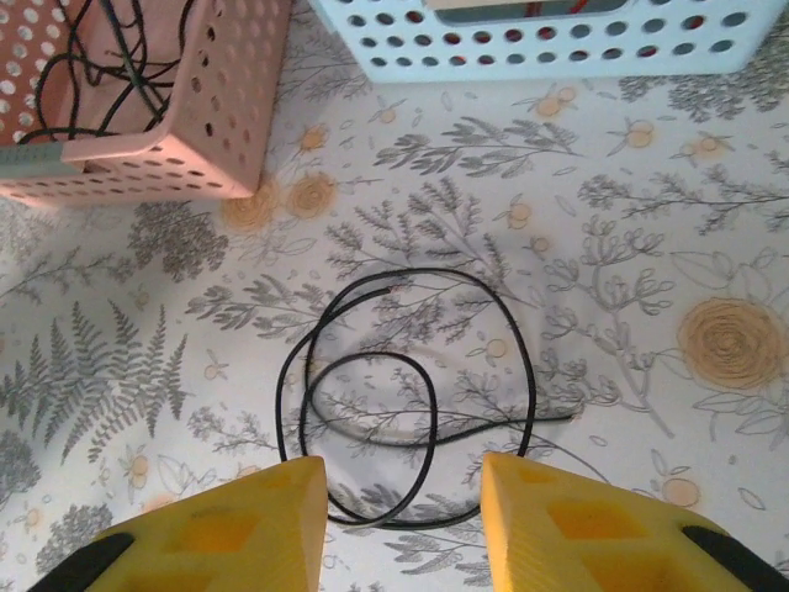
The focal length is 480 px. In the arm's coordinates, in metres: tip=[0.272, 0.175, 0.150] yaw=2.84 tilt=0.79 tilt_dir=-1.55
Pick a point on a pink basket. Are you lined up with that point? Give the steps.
Pink basket: at (222, 123)
Where the gripper would land if it went straight down: (494, 459)
Offset right in the picture ≈ -0.123 m
Offset up in the picture ≈ 0.169 m
Picture right, in the arm's axes = (cos(yaw), sin(yaw)) = (cos(2.84), sin(2.84)) = (-0.955, 0.297)
Picture up, in the arm's axes = (-sin(yaw), cos(yaw)) = (-0.297, -0.955)
Move = offset right * picture right + offset up * picture up = -0.123 * (-0.955, 0.297) + 0.169 * (-0.297, -0.955) = (0.067, -0.198) m
New position = tip + move = (0.272, 0.175) + (0.067, -0.198) = (0.339, -0.023) m
Distance to move = sqrt(0.067^2 + (-0.198)^2) = 0.209 m
Lined up (within 0.02 m)? 0.209 >= 0.02, so no
